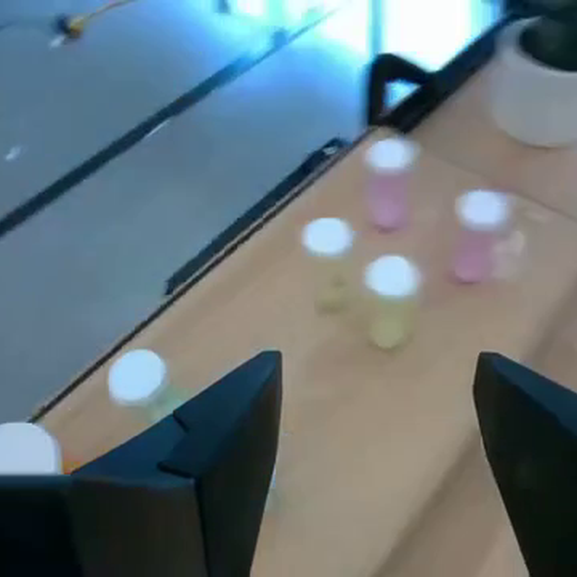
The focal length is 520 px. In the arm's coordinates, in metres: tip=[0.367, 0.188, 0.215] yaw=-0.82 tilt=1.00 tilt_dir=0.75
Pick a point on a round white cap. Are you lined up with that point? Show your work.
Round white cap: at (137, 377)
Spot straight below the gripper: (352, 556)
Offset right in the picture ≈ -0.101 m
Offset up in the picture ≈ 0.064 m
Picture right, in the arm's axes = (cos(yaw), sin(yaw)) = (cos(-0.82), sin(-0.82)) = (0.682, -0.731)
Picture up, in the arm's axes = (-sin(yaw), cos(yaw)) = (0.731, 0.682)
Move = offset right × picture right + offset up × picture up = -0.101 × (0.682, -0.731) + 0.064 × (0.731, 0.682) = (-0.022, 0.117) m
New position = tip + move = (0.367, 0.188) + (-0.022, 0.117) = (0.345, 0.305) m
Length of the move = √((-0.022)² + 0.117²) = 0.119 m
Lined up (within 0.02 m)? 0.119 ≥ 0.02, so no
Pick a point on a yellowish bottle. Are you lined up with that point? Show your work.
Yellowish bottle: at (393, 273)
Spot straight below the gripper: (352, 556)
Offset right in the picture ≈ 0.021 m
Offset up in the picture ≈ 0.121 m
Picture right, in the arm's axes = (cos(yaw), sin(yaw)) = (cos(-0.82), sin(-0.82)) = (0.682, -0.731)
Picture up, in the arm's axes = (-sin(yaw), cos(yaw)) = (0.731, 0.682)
Move = offset right × picture right + offset up × picture up = 0.021 × (0.682, -0.731) + 0.121 × (0.731, 0.682) = (0.103, 0.067) m
New position = tip + move = (0.367, 0.188) + (0.103, 0.067) = (0.470, 0.255) m
Length of the move = √(0.103² + 0.067²) = 0.123 m
Lined up (within 0.02 m)? 0.123 ≥ 0.02, so no
